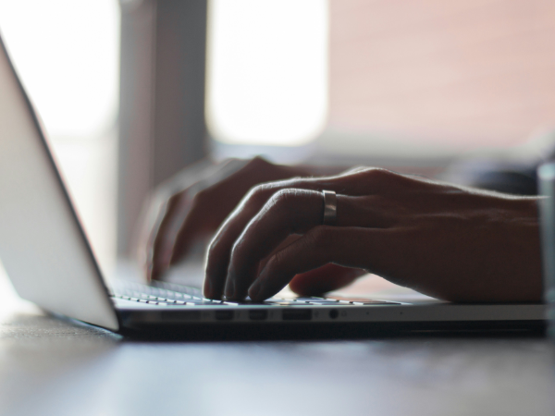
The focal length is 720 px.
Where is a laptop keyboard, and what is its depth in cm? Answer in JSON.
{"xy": [197, 299], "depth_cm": 29.6}
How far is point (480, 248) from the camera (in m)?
0.295
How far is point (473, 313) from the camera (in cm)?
26.4
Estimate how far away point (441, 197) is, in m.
0.322
